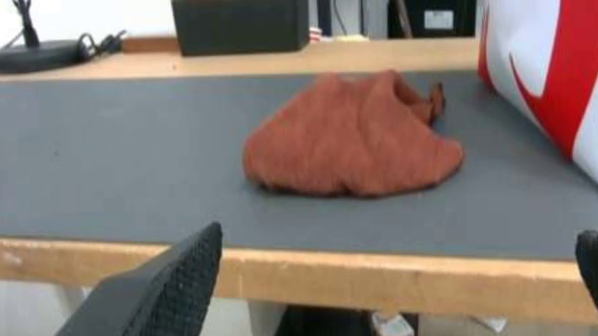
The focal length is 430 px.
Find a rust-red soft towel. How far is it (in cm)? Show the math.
Pixel: (355, 138)
Edges: (247, 141), (433, 130)
Size in the image = sqrt((433 - 247)^2 + (141 - 130)^2) = 186 px
Physical size ≈ 13.2 cm
Depth = focal length * physical size / size in the image = 430 * 13.2 / 186 = 30.5 cm
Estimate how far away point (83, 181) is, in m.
0.34
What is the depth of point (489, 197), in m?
0.29
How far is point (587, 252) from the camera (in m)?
0.12
